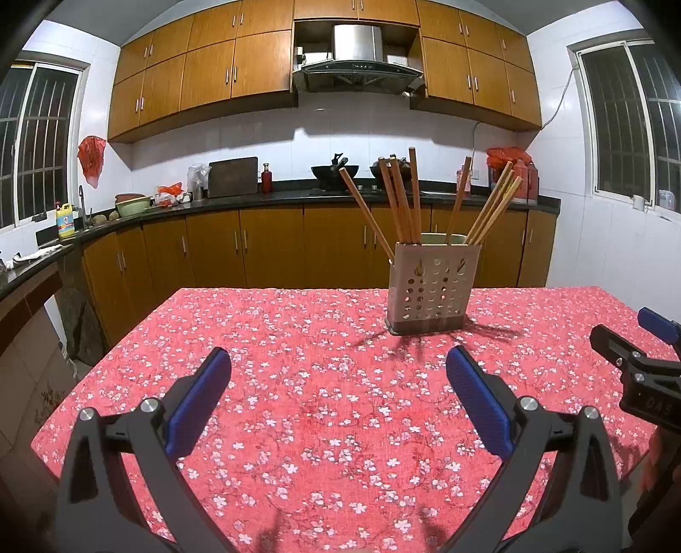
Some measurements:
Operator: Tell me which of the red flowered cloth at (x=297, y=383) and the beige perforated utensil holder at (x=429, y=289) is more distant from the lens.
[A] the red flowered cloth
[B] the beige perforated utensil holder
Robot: B
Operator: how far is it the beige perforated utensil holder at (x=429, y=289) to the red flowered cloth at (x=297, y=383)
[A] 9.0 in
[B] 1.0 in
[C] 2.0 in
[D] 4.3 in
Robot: A
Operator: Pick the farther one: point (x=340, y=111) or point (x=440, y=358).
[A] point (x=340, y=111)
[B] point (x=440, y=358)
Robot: A
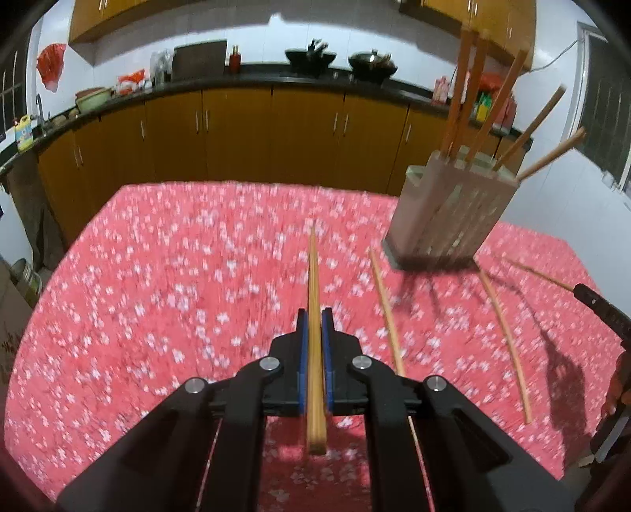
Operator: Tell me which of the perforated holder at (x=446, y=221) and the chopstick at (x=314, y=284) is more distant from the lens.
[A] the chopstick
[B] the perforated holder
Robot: B
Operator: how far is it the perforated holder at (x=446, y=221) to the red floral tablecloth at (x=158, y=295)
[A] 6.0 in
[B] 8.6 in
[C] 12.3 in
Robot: C
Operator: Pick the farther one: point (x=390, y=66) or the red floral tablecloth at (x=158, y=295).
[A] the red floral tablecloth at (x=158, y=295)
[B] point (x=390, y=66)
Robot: B
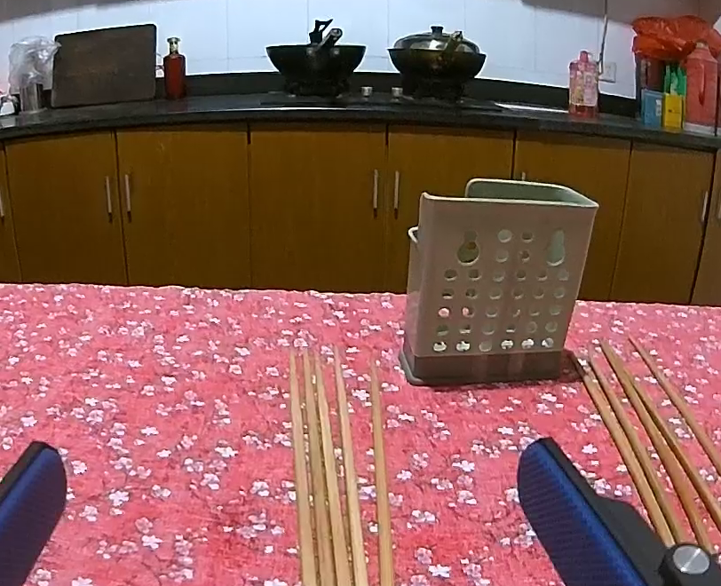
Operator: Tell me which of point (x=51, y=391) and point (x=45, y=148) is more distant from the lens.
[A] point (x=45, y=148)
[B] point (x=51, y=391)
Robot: A
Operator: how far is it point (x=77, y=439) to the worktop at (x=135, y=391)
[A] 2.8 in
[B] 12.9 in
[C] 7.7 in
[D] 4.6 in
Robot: A
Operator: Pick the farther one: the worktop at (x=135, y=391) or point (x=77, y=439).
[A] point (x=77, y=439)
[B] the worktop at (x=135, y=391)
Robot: B
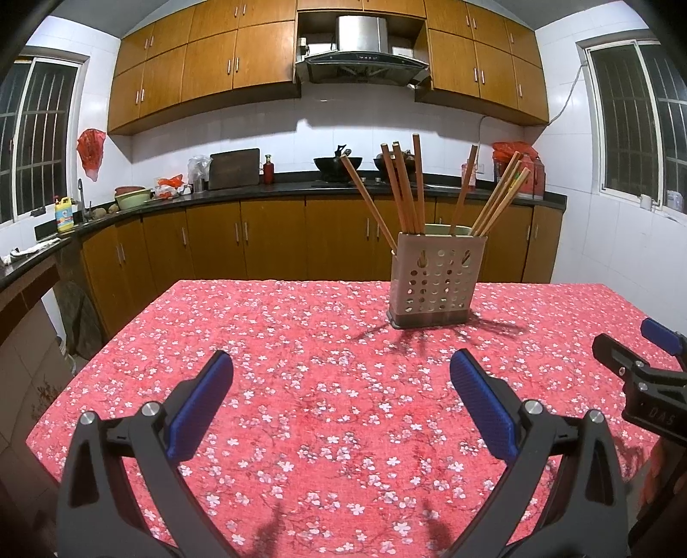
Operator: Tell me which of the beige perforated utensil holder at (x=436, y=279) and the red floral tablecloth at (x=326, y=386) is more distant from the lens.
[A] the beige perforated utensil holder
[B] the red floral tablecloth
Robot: A
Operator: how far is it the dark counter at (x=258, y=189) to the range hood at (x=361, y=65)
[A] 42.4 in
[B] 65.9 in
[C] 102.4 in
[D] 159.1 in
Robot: A
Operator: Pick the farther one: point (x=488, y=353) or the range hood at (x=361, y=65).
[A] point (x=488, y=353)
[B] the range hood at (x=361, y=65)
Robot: B
